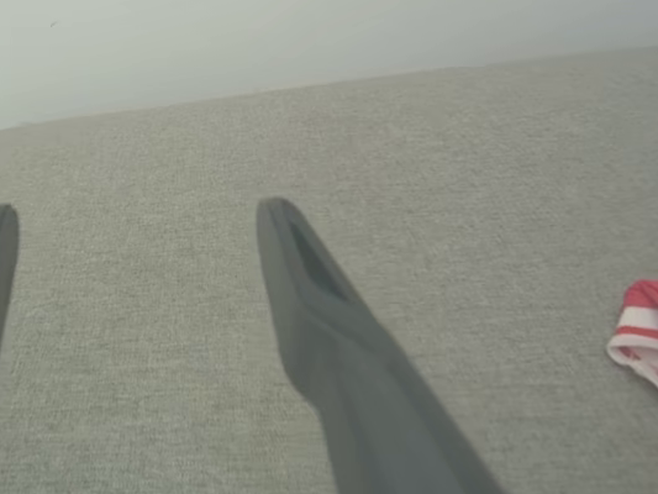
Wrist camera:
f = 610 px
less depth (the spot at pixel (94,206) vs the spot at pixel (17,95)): The spot at pixel (94,206)
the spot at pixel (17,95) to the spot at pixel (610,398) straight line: 640 mm
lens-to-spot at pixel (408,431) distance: 71 mm
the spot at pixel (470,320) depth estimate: 274 mm
